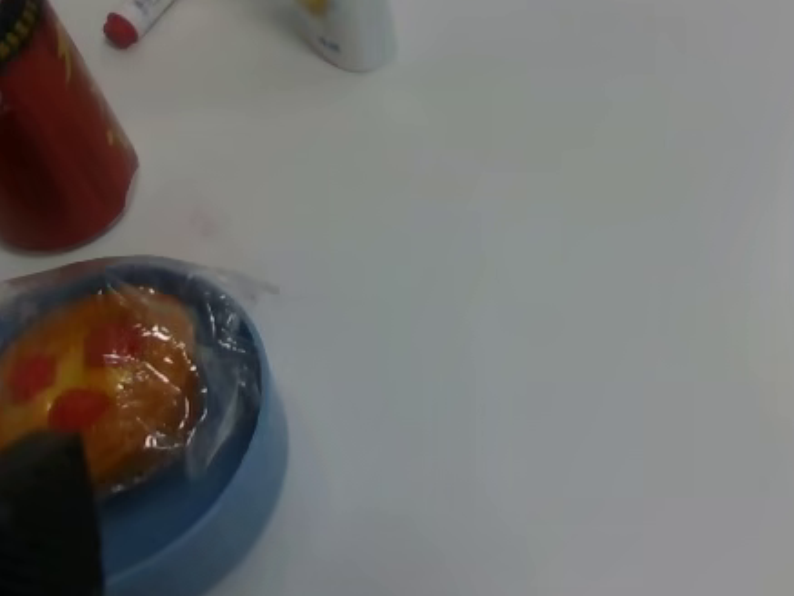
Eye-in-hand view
Prompt: How far into the scene is the round golden-brown pastry, counting from the camera? In m, please. A rough figure will do.
Response: 0.29

Prompt: Which way should I jog the tool to line it up with the round golden-brown pastry, left or right?
Response: left

